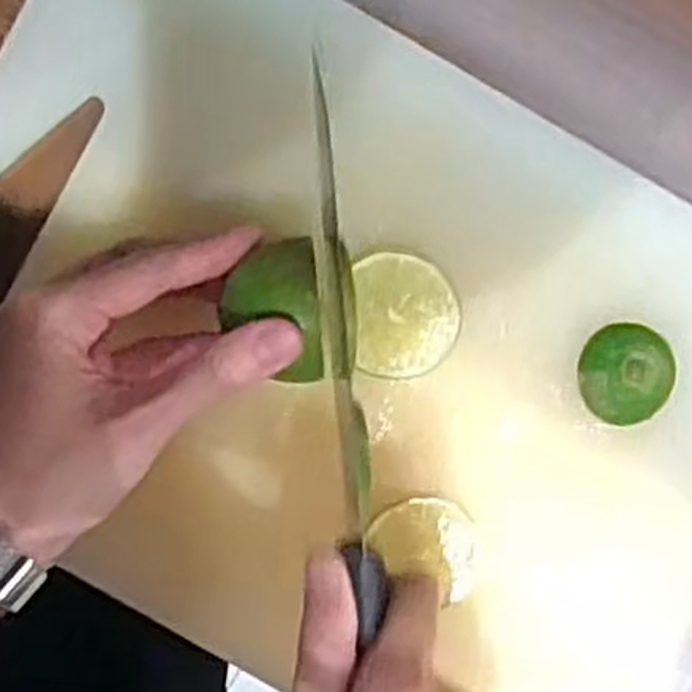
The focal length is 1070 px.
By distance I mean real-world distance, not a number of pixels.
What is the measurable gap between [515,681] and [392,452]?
0.103 m

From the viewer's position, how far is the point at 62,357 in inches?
13.82

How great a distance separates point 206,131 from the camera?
1.356 ft

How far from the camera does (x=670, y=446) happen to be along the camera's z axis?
411mm

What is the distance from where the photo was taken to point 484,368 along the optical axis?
0.414 metres

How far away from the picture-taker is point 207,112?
412 mm

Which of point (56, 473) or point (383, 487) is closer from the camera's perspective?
point (56, 473)

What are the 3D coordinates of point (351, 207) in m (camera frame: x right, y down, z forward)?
(0.002, -0.053, 0.406)

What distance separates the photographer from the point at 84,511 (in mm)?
346

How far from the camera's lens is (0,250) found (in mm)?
423

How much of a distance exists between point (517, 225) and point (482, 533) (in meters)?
0.120

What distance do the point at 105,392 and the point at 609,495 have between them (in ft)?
0.642

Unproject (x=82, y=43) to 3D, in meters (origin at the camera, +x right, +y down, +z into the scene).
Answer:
(-0.101, -0.116, 0.409)

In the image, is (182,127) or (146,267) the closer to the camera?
(146,267)

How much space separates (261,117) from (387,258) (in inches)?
2.86

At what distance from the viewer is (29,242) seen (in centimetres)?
42.2

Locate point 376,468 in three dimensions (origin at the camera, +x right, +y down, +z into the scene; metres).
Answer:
(0.012, 0.048, 0.418)

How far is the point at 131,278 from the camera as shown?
1.211ft

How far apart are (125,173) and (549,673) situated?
258 mm

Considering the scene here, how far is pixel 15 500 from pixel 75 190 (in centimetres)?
13.6
